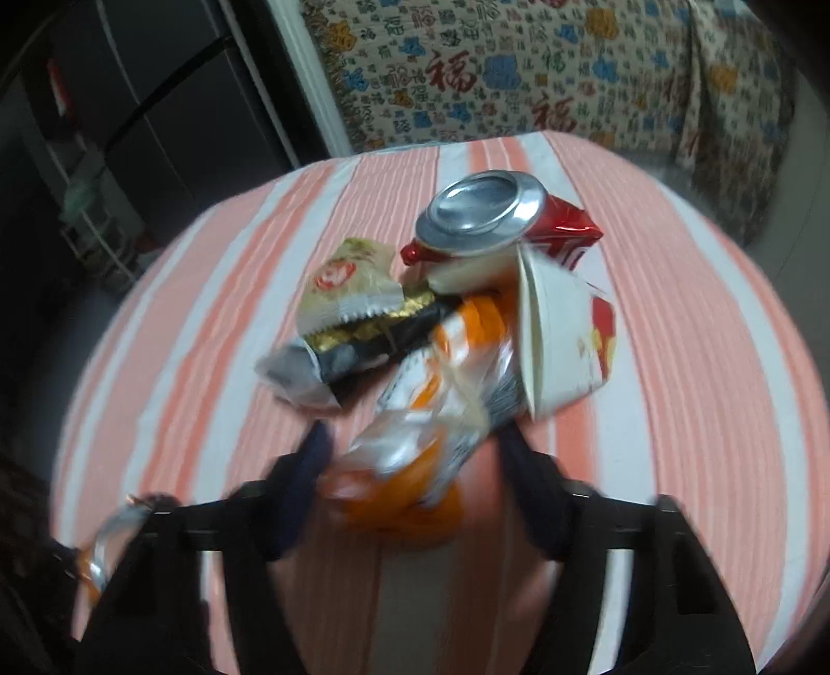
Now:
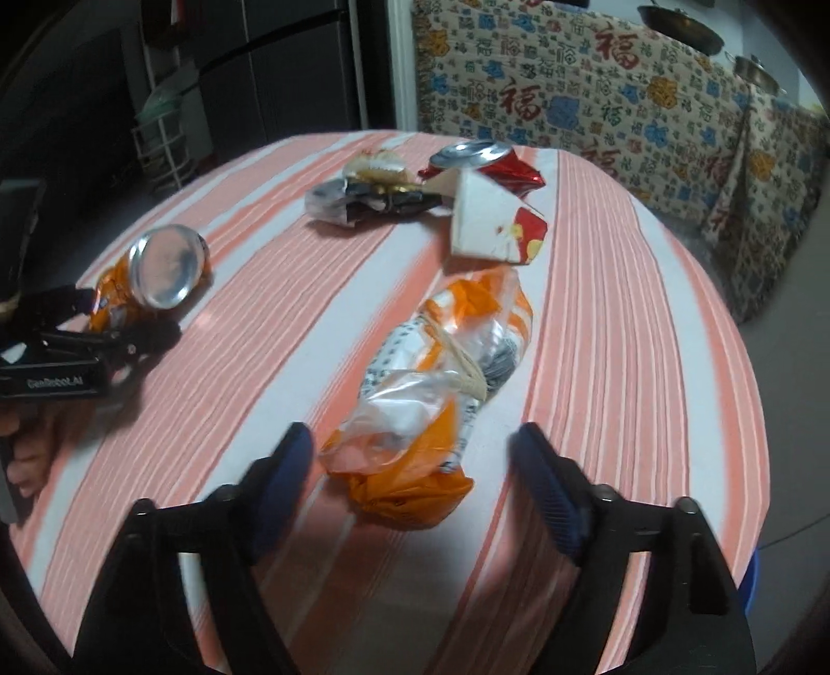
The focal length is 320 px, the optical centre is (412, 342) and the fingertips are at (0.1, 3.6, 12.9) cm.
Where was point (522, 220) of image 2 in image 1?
[598, 318]
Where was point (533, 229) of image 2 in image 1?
[607, 323]
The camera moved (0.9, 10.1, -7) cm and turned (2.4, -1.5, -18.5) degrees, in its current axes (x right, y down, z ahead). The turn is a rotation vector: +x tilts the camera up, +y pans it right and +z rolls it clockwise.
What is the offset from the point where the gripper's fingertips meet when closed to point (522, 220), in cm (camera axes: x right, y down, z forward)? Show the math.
In image 1: (598, 318)
Lens distortion: too large to triangulate
Depth by eye ≈ 18.0 cm
Right of the camera ≈ 6.8 cm
Down from the camera ≈ -7.6 cm
From the fingertips = (right, down, depth) - fingertips = (6.8, -7.6, 18.0) - (0.1, 3.6, 12.9) = (6.7, -11.2, 5.1) cm
Would closing now pinch that exact spot? no
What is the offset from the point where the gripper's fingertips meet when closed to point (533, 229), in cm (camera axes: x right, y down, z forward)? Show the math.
In image 1: (607, 323)
Lens distortion: too large to triangulate
Depth by eye ≈ 18.5 cm
Right of the camera ≈ 7.8 cm
Down from the camera ≈ -7.3 cm
From the fingertips = (right, down, depth) - fingertips = (7.8, -7.3, 18.5) - (0.1, 3.6, 12.9) = (7.7, -10.9, 5.6) cm
Would closing now pinch that exact spot? no
